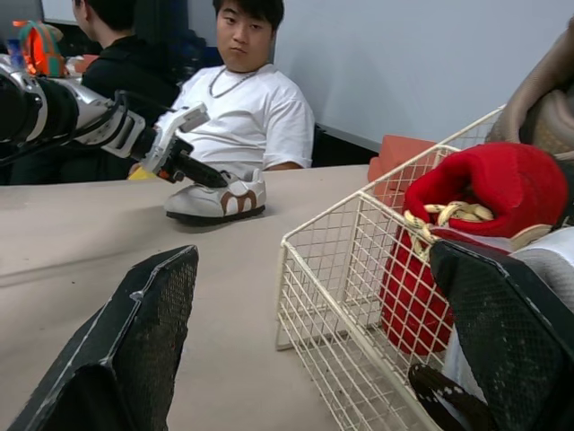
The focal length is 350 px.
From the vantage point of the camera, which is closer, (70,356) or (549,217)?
(70,356)

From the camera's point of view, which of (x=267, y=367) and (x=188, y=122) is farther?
(x=188, y=122)

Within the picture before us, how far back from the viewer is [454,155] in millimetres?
189

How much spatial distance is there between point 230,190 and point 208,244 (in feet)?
0.28

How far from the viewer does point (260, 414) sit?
246 millimetres

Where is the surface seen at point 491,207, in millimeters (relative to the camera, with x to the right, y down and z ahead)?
(106, -4, 177)

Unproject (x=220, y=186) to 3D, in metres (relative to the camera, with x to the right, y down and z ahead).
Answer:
(-0.091, -0.041, 0.488)

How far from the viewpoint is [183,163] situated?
1.558 ft

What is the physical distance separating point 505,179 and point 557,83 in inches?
3.69

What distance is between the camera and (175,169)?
47.8 cm

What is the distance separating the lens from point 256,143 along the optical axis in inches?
38.60

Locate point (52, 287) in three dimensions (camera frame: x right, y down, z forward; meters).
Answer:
(-0.230, 0.071, 0.343)

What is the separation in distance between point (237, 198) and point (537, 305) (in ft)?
1.47

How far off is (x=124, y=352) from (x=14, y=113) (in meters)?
0.32

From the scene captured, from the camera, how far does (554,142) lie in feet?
0.66

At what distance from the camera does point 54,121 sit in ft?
1.08

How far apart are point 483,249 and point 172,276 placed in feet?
0.24

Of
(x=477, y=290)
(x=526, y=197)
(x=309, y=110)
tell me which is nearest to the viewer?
(x=477, y=290)

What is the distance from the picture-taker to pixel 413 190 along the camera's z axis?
8.53 inches

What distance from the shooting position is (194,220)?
0.50 metres

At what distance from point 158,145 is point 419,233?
1.182ft

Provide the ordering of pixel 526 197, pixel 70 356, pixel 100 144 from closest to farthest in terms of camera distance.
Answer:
pixel 70 356 < pixel 526 197 < pixel 100 144
